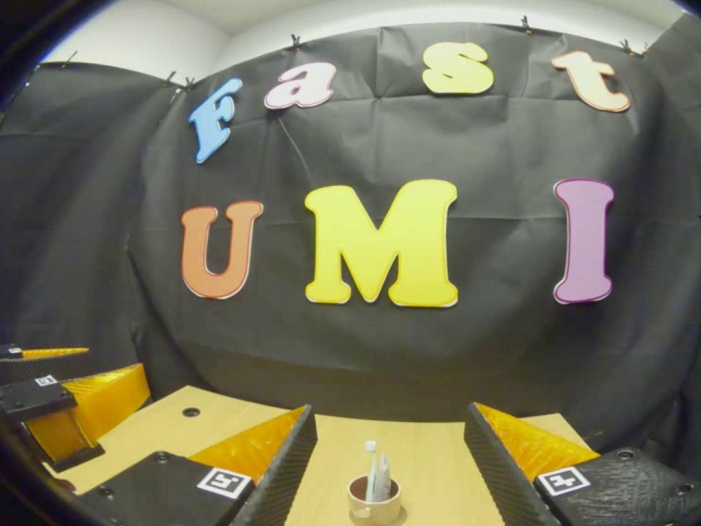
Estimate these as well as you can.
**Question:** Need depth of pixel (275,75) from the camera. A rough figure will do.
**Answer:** 73cm

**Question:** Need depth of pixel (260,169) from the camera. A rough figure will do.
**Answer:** 71cm

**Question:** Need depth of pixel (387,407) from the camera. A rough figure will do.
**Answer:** 64cm

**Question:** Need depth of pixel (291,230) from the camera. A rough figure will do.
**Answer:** 69cm

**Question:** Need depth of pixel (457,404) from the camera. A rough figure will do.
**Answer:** 60cm

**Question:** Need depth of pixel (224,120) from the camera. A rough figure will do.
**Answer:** 73cm

